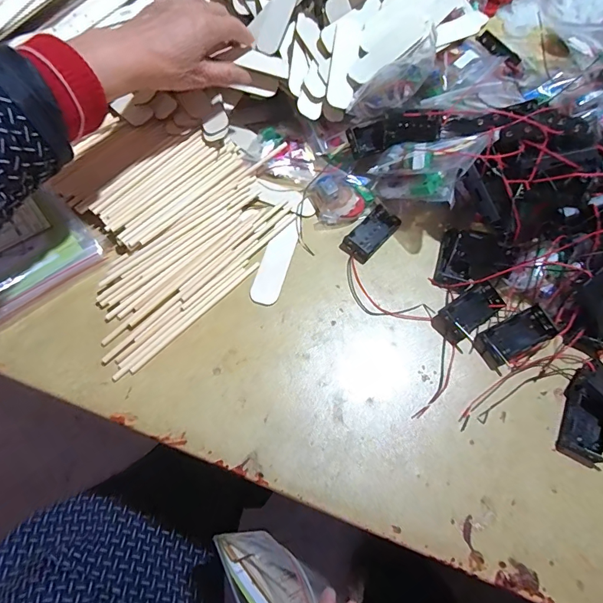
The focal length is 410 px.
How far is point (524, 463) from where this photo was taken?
0.343 meters

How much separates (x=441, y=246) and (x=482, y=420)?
0.572 ft

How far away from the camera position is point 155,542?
453 mm

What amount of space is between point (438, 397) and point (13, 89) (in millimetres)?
400

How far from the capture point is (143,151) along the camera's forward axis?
0.415 meters

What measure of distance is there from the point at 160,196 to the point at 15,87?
15.0cm

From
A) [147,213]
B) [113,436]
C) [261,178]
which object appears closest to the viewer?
[147,213]

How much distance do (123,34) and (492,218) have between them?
36.5cm

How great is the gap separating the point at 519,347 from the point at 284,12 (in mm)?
416

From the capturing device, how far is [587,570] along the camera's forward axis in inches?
12.21

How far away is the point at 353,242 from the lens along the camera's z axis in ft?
1.347

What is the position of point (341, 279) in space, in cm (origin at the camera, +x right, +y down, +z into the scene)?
(4.0, -2.2, 40.1)

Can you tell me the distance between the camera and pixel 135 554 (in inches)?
17.15

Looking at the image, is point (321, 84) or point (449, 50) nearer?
point (321, 84)

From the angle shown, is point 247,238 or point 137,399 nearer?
point 137,399

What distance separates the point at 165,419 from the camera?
33.3cm

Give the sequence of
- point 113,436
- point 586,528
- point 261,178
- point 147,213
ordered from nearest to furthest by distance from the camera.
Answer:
point 586,528 < point 147,213 < point 261,178 < point 113,436

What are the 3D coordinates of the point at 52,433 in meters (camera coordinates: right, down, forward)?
(-0.630, 0.332, 1.018)

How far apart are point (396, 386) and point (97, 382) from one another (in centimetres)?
25.5

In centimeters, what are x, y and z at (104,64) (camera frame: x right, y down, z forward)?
(-15.8, -19.1, 31.7)

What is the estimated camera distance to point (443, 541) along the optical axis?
0.313 m

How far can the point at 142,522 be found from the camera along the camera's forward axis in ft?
1.499

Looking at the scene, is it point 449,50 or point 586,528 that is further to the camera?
point 449,50
